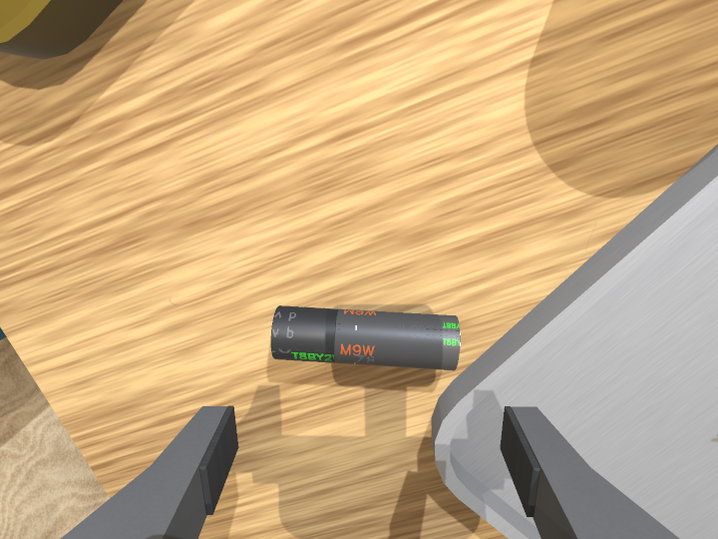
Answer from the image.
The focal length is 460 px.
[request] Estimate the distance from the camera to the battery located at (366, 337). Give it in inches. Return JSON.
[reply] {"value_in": 6.7}
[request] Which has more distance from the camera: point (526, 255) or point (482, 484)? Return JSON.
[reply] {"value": "point (482, 484)"}
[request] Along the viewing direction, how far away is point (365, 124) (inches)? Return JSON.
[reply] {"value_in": 6.6}
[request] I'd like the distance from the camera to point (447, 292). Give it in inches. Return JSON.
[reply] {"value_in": 7.2}
